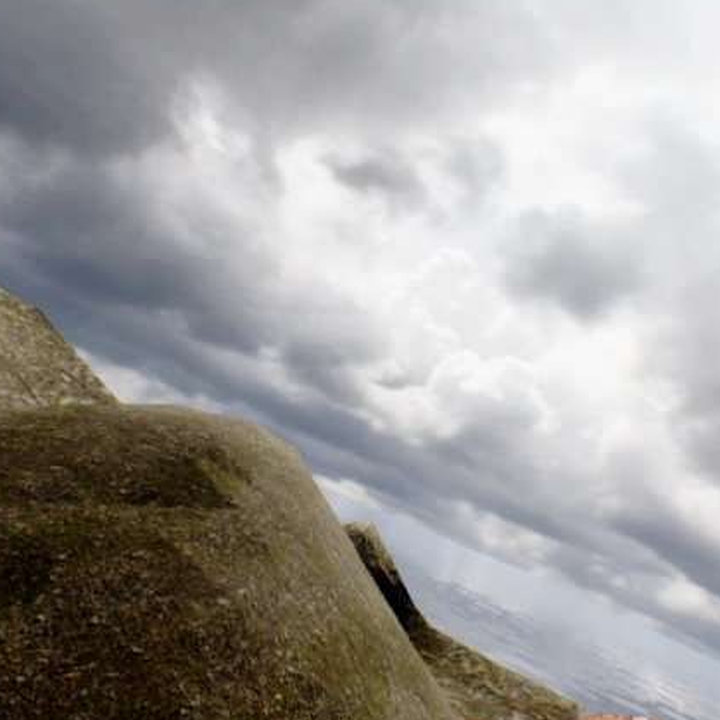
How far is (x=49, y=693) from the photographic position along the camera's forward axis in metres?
5.17

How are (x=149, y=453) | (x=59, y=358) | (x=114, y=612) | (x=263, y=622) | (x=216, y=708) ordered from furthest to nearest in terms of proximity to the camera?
1. (x=59, y=358)
2. (x=149, y=453)
3. (x=263, y=622)
4. (x=114, y=612)
5. (x=216, y=708)

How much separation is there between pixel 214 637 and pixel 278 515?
246 centimetres

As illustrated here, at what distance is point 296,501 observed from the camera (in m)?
9.43

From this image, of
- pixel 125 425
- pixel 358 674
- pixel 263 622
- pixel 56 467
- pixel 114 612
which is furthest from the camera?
pixel 125 425

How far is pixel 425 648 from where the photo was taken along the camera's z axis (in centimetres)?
2780

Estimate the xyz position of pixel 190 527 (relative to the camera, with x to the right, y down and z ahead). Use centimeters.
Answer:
(-206, 200, 732)

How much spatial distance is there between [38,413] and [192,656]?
542cm

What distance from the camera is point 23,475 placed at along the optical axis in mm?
7491

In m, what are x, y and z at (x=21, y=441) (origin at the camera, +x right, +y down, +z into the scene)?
(-4.73, 1.06, 8.33)

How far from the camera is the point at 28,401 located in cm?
3223

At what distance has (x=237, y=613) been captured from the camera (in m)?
6.48

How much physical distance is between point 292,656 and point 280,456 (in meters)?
4.47

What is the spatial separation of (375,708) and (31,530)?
434 centimetres

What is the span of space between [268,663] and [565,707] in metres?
25.2

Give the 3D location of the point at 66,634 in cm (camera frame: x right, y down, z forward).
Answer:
(-266, 245, 565)

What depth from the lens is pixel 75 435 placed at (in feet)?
28.3

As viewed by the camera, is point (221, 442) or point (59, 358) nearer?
point (221, 442)

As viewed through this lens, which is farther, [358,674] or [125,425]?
[125,425]

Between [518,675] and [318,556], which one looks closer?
[318,556]

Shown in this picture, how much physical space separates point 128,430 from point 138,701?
4.39m

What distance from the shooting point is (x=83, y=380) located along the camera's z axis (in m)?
38.5

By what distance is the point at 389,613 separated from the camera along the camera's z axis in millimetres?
10268
